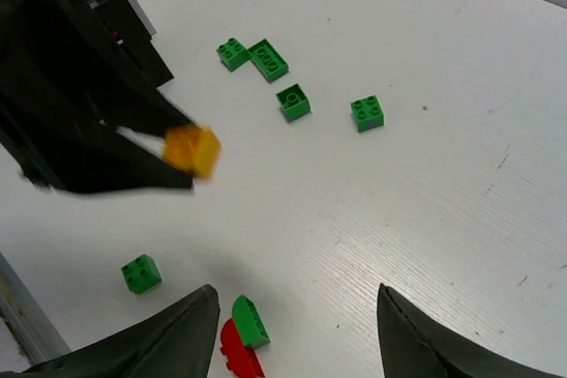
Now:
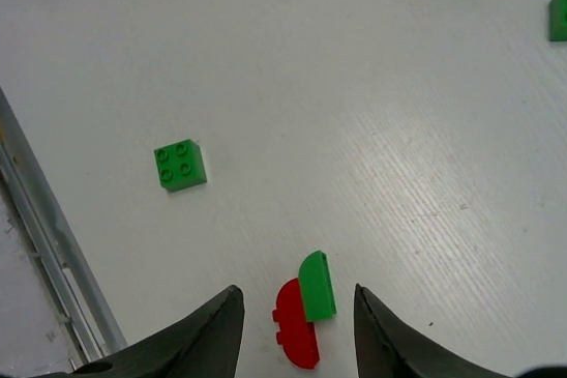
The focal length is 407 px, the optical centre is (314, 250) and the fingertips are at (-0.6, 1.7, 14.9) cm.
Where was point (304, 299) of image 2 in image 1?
[239, 330]
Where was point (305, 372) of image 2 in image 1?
out of view
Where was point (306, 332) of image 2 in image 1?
[248, 357]
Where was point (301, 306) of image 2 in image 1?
[238, 335]
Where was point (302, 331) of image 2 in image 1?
[242, 353]
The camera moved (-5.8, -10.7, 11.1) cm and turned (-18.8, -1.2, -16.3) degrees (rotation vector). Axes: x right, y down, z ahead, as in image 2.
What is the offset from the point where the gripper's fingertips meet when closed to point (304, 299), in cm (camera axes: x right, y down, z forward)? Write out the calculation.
In image 1: (239, 330)
Lens distortion: small
Without the rotation = (239, 330) rotated by (18.8, 1.2, 16.3) degrees = (248, 174)
Shift in y = 174 - 299 = -125 px
Pixels from centre = 174 - 250 = -76 px
Depth = (focal length * move down - pixels from centre * move ahead) / shift = (407 * (-10.7) - (-76) * 11.1) / (-125) = (-4354.9 - (-843.6)) / (-125) = -3511.3 / (-125) = 28.1 cm
Right of the camera = (x - centre x) * depth / focal length = (304 - 314) * 28.1 / 407 = -0.7 cm
Down from the camera = (y - centre y) * depth / focal length = (299 - 250) * 28.1 / 407 = 3.4 cm
Offset = (right, down, depth) - fingertips = (-0.7, 3.4, 28.1) - (-0.6, 1.7, 14.9) = (-0.1, 1.7, 13.2) cm
Between the fingers? no
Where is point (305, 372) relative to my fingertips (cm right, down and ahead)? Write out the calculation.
In image 1: out of view, so can't triangulate
Depth by eye ~ 30.9 cm
Right of the camera = (x - centre x) * depth / focal length = (305 - 314) * 30.9 / 407 = -0.7 cm
Down from the camera = (y - centre y) * depth / focal length = (372 - 250) * 30.9 / 407 = 9.3 cm
Offset = (right, down, depth) - fingertips = (-0.7, 9.3, 30.9) - (-0.6, 1.7, 14.9) = (-0.1, 7.6, 16.0) cm
Between the fingers? no
